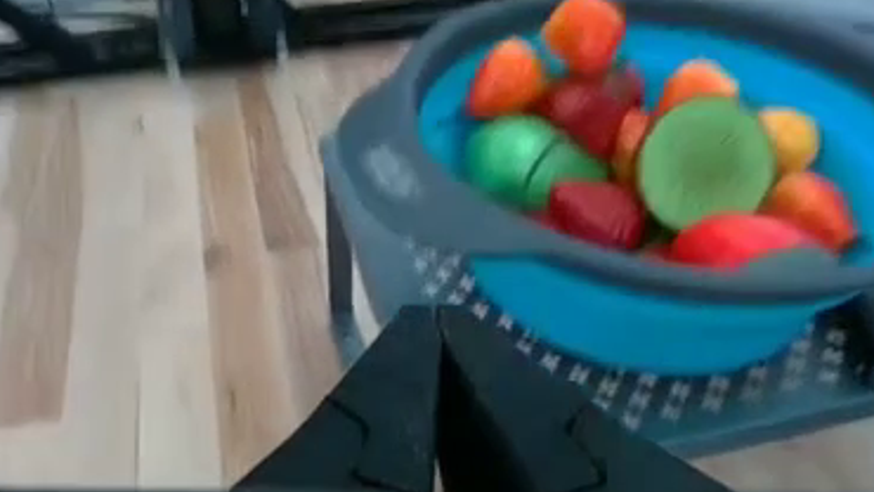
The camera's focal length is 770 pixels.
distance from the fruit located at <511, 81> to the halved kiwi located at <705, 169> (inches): 3
